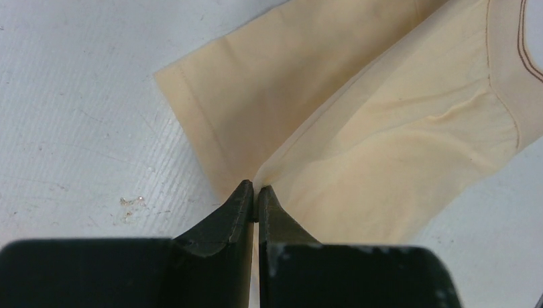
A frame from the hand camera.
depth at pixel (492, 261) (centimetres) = 24.5
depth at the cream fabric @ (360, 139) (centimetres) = 20.2
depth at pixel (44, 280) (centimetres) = 3.0
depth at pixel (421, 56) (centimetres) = 19.8
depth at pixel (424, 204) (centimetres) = 22.4
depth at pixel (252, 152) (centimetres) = 19.5
